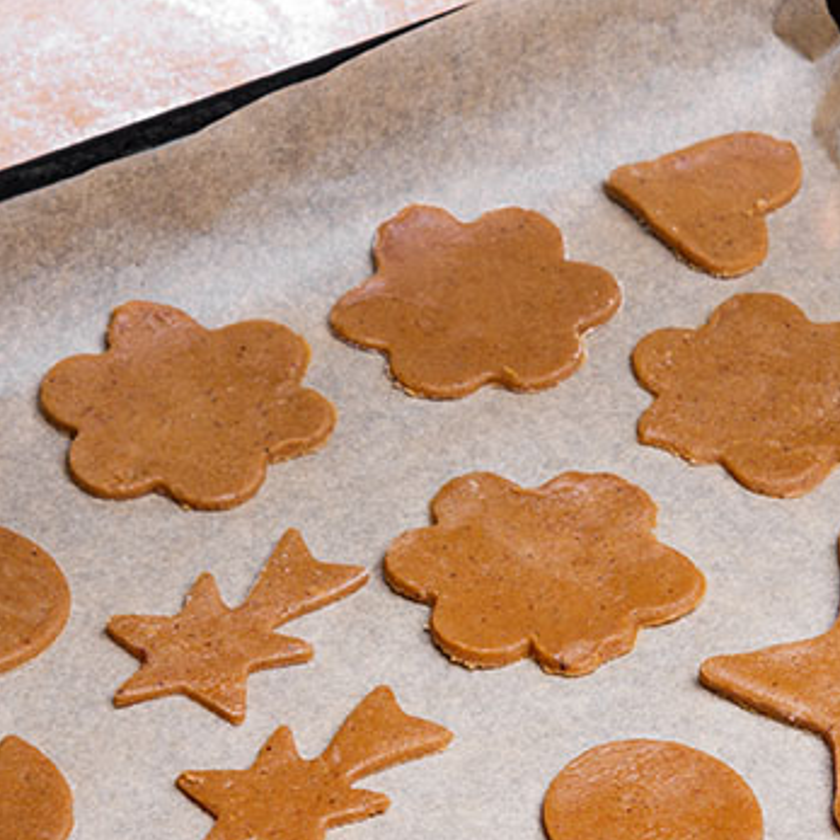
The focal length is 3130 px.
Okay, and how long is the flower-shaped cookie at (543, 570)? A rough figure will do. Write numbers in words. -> Six centimetres
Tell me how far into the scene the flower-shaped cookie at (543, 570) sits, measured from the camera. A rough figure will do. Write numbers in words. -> Sixty-two centimetres
